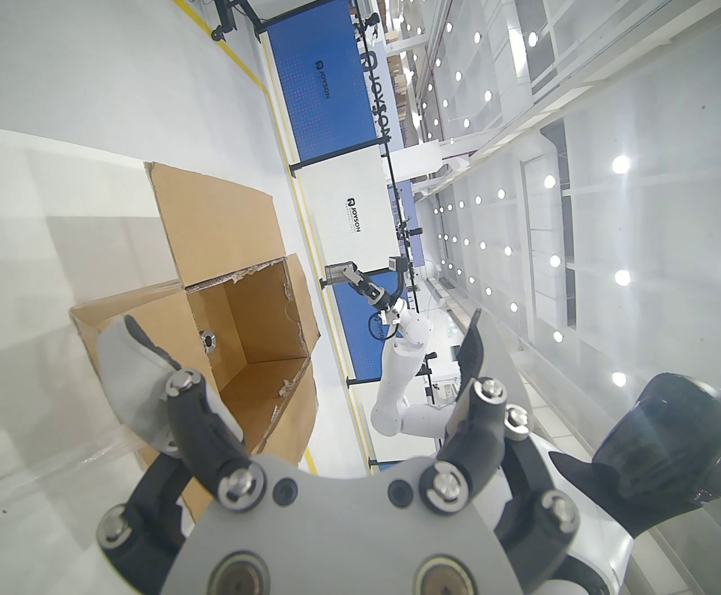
Work out how far point column 307, row 354 is from the camera's viewpoint.
Answer: 0.599 metres
camera to point column 182, row 314 distance pls
Answer: 0.268 metres
Is point column 579, row 475 further away from the camera than point column 176, row 350?
Answer: yes
Please identify which of point column 253, row 159 and point column 593, row 101 is nearest the camera.
Answer: point column 253, row 159
Is the separation between point column 572, row 183 and the camera under 2 metres?
Answer: no
dist point column 176, row 350 to point column 307, row 354?
Answer: 0.356 metres
